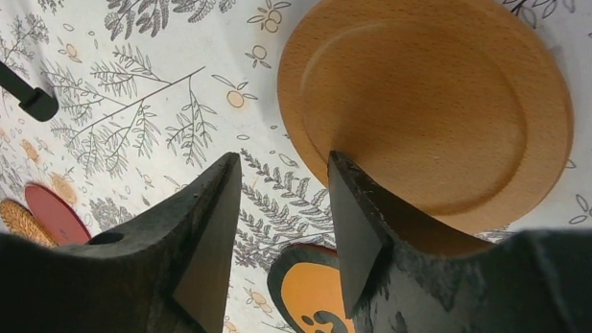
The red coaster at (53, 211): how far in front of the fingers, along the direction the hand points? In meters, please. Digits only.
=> 0.079
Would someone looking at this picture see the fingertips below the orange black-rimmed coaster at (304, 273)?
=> No.
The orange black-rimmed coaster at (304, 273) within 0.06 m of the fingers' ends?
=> No.
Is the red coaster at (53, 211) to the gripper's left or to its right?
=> left
